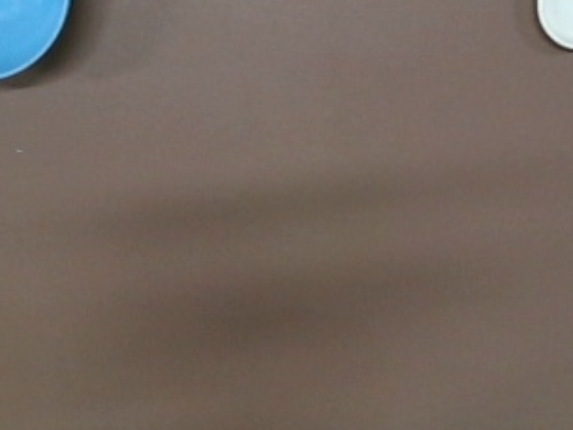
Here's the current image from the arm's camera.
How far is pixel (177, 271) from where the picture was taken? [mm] The camera is 587mm from pixel (177, 271).
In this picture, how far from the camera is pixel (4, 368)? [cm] 60.8cm.
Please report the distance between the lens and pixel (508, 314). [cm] It's 59.7cm away.
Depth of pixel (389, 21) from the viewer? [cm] Around 53.7cm.
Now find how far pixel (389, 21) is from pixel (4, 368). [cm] Approximately 41.9cm.
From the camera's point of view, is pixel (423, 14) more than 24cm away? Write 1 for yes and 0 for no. 1
